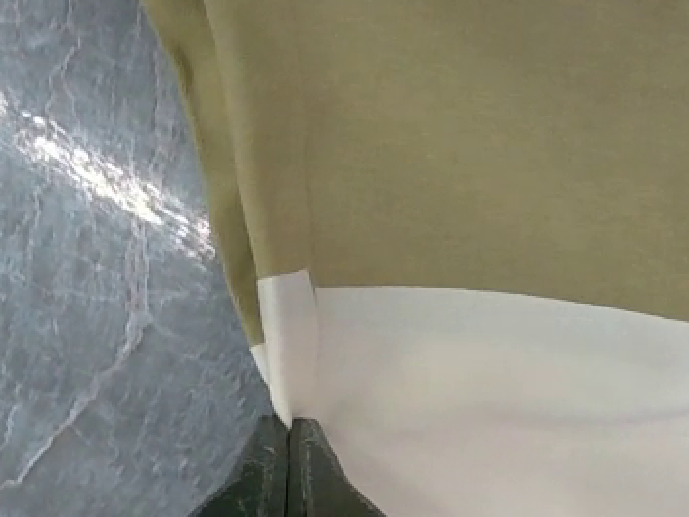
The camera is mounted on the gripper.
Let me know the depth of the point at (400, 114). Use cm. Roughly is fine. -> 15 cm
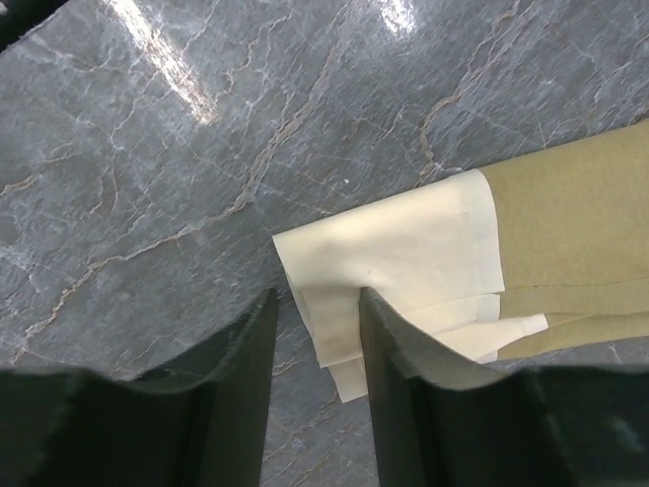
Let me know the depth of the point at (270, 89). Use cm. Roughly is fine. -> 12 cm
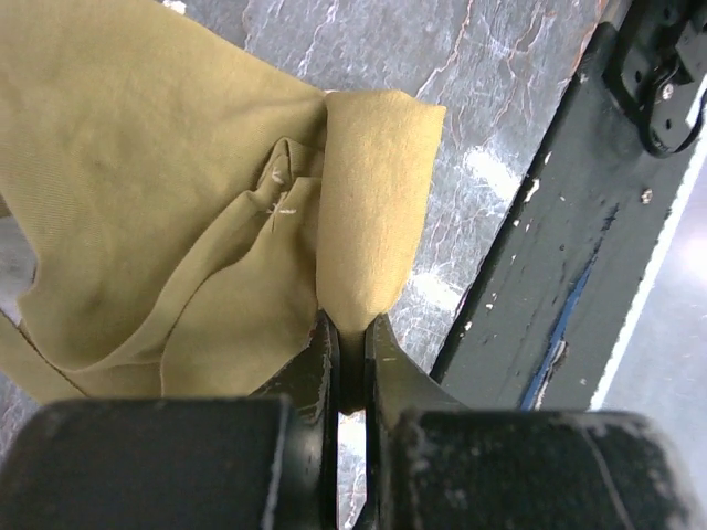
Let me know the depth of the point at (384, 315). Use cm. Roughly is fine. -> 13 cm
